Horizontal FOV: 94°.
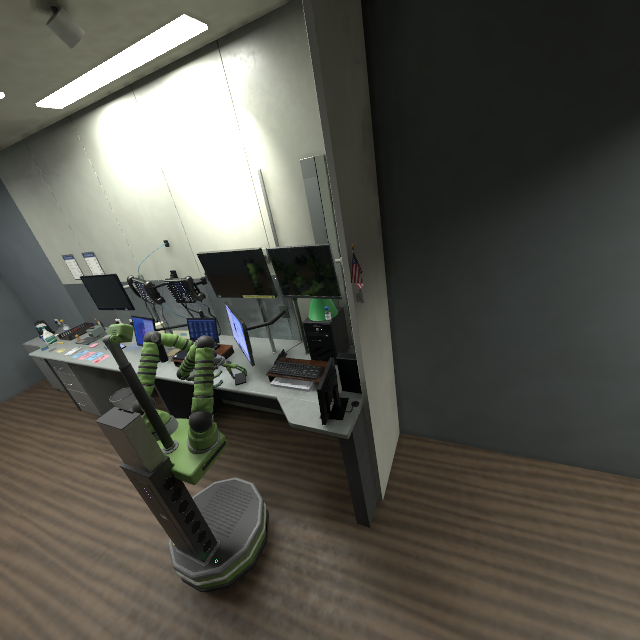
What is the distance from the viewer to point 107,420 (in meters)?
1.396

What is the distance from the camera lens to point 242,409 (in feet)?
11.051

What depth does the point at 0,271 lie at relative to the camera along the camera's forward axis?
14.589ft

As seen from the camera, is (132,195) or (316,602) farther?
(132,195)

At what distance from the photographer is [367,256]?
1.654 meters

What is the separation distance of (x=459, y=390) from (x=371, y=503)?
1027 mm

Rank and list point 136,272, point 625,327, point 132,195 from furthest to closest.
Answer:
point 136,272, point 132,195, point 625,327

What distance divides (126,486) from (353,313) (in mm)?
2750

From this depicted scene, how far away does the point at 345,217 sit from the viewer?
1.339 metres

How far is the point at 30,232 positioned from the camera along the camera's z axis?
3.606 meters

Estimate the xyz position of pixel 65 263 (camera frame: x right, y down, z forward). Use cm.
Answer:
(-300.5, -66.7, 350.3)

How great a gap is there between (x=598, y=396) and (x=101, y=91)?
12.850 ft

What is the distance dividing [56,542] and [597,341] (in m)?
4.078

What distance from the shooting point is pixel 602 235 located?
1.486 m

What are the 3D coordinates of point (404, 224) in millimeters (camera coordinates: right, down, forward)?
(523, -592, 1838)

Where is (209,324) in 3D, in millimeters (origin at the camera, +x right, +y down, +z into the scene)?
(-950, 39, 2550)

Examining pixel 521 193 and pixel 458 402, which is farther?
pixel 458 402

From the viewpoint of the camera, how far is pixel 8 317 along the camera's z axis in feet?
14.988

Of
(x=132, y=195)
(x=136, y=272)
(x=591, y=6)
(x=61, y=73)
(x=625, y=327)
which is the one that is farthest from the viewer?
(x=136, y=272)

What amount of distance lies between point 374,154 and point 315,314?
1.032 meters

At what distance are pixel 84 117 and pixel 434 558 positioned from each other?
4056 millimetres

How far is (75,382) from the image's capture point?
3490 millimetres
